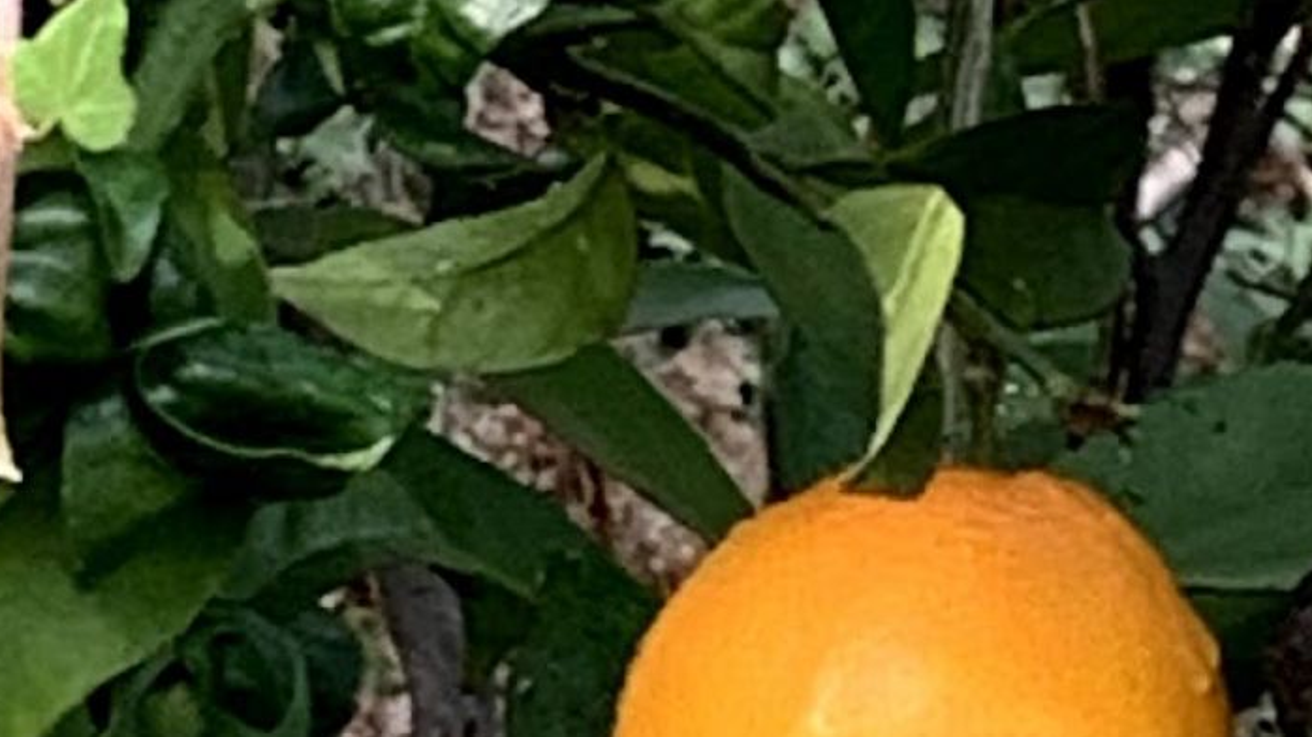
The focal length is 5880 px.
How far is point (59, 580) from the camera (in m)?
0.688
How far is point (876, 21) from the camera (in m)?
0.833
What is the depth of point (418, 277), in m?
0.719
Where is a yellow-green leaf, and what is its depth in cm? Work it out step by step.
Position in the image: (905, 279)
Opposite edges: (873, 457), (906, 185)
Apparent size = √((906 − 873)² + (457 − 185)²) = 274 px
Physical size ≈ 3.2 cm
Distance = focal length × physical size ÷ apparent size = 5880 × 3.2 ÷ 274 = 68.7 cm
